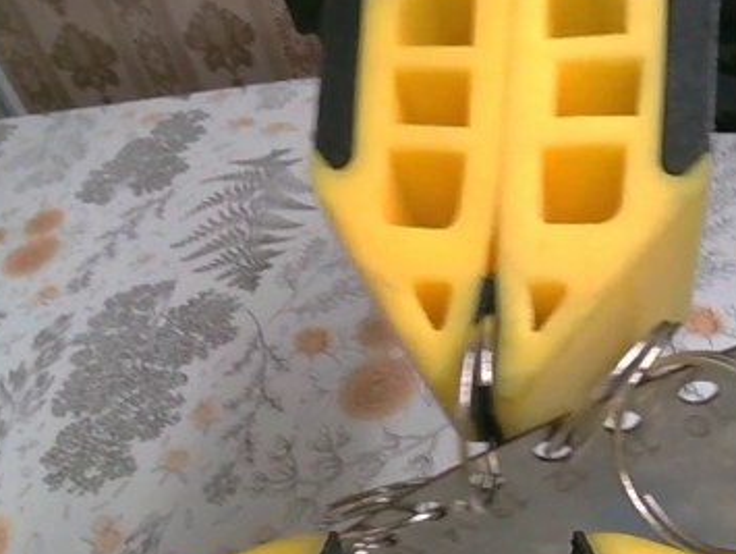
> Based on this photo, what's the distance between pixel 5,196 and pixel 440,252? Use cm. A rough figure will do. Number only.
64
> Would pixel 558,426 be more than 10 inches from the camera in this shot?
No
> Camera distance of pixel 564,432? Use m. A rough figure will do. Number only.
0.10
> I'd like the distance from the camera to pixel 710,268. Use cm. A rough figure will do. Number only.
41
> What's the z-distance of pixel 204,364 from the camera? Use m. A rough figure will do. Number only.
0.45
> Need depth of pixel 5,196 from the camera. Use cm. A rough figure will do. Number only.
66
